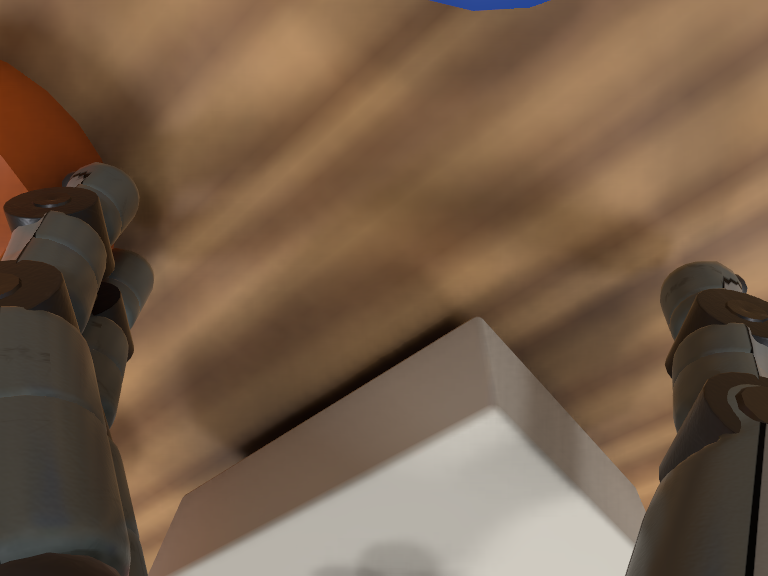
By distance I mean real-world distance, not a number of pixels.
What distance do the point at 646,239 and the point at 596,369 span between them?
47mm

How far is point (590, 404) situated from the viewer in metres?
0.17

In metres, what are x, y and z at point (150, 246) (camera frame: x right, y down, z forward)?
(-0.069, -0.012, 0.147)

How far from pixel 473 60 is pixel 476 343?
67 mm

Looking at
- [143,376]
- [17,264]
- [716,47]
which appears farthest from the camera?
[143,376]

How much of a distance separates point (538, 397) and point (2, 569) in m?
0.12

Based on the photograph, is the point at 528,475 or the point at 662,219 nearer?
the point at 528,475

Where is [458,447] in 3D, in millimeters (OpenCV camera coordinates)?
(16, 35, 109)

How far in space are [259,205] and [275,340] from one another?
0.155 feet

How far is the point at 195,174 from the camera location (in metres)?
0.13

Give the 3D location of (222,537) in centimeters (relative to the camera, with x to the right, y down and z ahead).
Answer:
(-4.6, 7.0, 14.1)

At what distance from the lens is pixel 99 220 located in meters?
0.10

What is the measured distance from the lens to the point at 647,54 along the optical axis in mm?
113

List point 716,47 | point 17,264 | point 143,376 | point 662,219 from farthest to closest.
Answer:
1. point 143,376
2. point 662,219
3. point 716,47
4. point 17,264

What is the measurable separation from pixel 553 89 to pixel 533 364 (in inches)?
3.35

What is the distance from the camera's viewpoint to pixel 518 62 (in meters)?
0.12

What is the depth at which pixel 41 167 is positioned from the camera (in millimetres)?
114

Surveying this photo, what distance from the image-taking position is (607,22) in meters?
0.11

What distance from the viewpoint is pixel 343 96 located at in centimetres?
12.2

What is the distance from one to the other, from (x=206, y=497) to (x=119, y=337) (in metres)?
0.08

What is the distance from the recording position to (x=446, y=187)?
13.3 centimetres

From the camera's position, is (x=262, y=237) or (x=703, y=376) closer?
(x=703, y=376)

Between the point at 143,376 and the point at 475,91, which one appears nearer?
the point at 475,91
